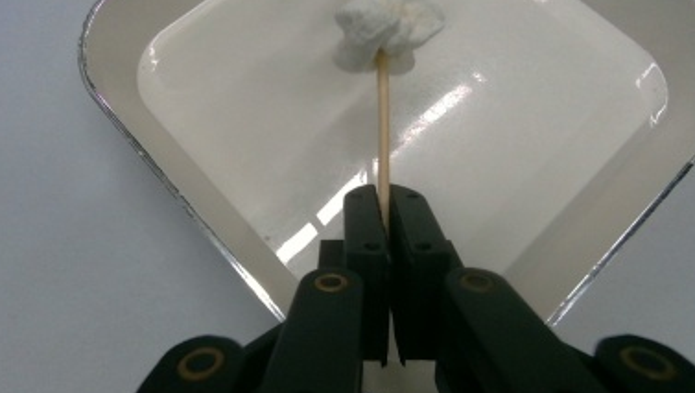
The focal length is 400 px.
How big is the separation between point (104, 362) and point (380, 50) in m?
0.11

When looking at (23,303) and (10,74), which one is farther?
(10,74)

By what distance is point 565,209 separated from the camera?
11.9cm

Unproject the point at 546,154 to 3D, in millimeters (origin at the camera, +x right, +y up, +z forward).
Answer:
(61, 13, 124)

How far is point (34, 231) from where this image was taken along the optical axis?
0.376 feet

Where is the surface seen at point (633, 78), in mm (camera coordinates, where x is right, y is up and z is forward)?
(94, 39, 132)

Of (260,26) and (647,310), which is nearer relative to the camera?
(647,310)

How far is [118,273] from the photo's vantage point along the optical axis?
11.2 centimetres

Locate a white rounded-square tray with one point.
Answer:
(100, 76)

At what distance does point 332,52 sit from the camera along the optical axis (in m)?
0.13

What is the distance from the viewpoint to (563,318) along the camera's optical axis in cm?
11.2

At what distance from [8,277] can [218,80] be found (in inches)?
3.28

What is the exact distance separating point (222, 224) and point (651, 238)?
0.406 ft

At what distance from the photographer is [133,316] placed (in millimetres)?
109

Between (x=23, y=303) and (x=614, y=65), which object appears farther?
(x=614, y=65)

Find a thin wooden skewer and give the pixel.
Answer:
(382,131)

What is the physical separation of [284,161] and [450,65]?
0.06 m

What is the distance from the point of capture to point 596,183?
12.1cm

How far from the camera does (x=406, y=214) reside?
3.44 inches
